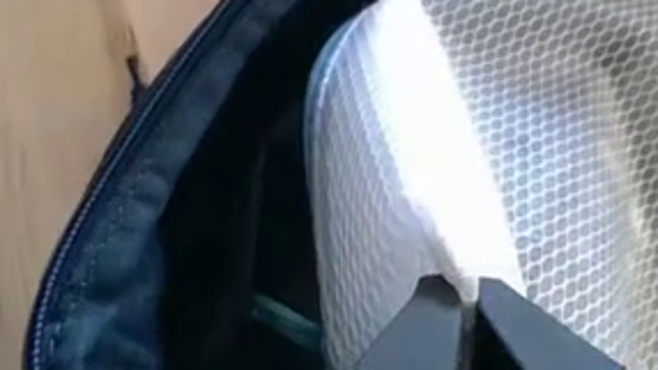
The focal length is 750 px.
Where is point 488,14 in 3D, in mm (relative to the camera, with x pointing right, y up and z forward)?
(32, 33, 144)

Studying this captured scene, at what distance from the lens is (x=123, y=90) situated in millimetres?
259

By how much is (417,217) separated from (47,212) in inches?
6.20

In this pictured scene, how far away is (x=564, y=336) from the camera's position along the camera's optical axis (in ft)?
0.263

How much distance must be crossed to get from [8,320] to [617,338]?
6.64 inches

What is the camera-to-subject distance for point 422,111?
0.128 metres

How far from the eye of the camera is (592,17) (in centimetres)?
15.0

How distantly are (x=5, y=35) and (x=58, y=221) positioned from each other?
0.226 feet

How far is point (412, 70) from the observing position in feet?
0.435

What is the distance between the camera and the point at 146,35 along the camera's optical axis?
26.9 cm

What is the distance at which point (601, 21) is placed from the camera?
5.91 inches

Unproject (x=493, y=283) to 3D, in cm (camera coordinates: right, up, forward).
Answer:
(2.2, -1.3, 9.7)

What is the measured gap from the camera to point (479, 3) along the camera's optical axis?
144mm

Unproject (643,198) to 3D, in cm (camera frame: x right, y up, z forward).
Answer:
(6.5, -0.3, 14.8)

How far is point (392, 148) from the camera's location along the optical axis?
122mm

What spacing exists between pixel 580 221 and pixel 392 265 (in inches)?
1.72

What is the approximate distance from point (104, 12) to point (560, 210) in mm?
191

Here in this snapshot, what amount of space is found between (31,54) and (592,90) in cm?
18.8
